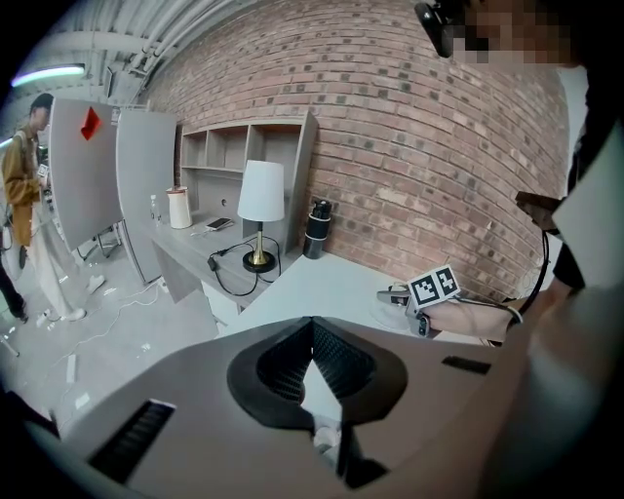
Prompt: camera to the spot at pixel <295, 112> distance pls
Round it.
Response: Roughly 54 centimetres.

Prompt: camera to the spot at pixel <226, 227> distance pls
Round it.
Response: Roughly 80 centimetres.

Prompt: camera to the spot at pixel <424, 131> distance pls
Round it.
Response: Roughly 39 centimetres.

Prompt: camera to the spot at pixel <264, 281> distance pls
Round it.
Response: Roughly 50 centimetres.

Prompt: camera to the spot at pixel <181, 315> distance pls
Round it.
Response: Roughly 91 centimetres.

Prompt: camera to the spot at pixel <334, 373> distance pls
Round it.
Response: Roughly 8 centimetres.

